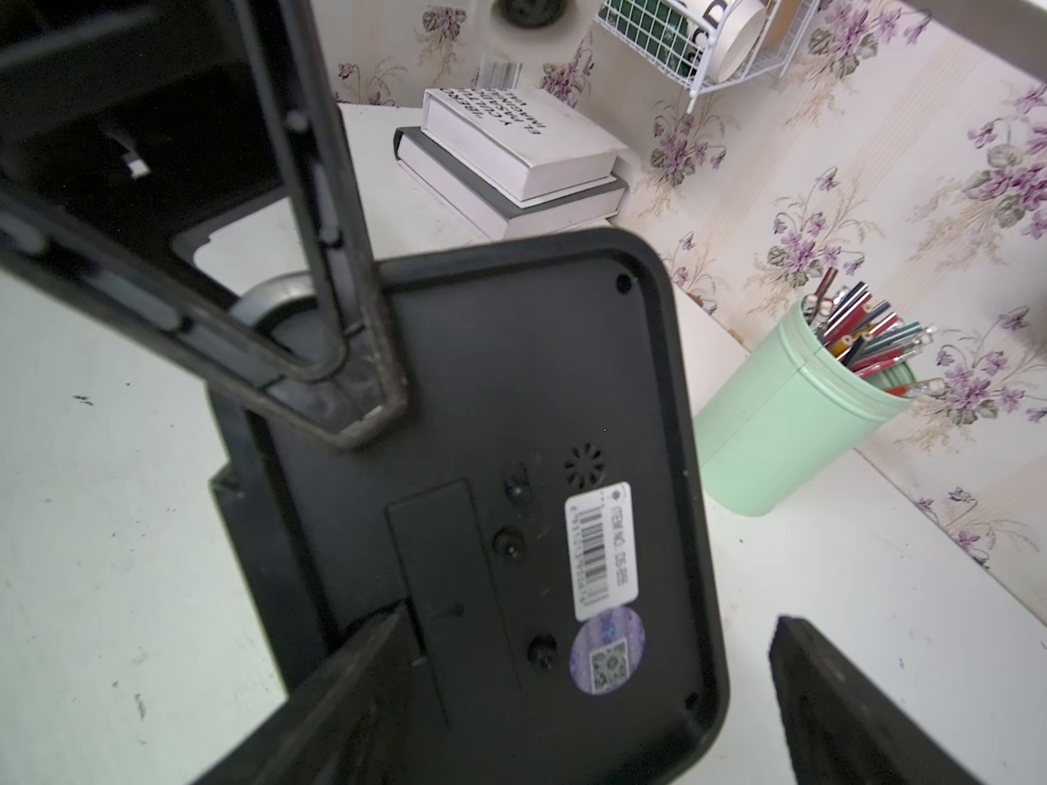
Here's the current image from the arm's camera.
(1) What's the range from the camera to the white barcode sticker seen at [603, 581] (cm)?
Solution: I'd estimate 10.6 cm.
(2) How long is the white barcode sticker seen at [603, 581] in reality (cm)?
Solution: About 2.7 cm, I think.
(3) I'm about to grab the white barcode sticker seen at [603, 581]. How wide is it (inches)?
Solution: About 0.7 in, judging by the image.
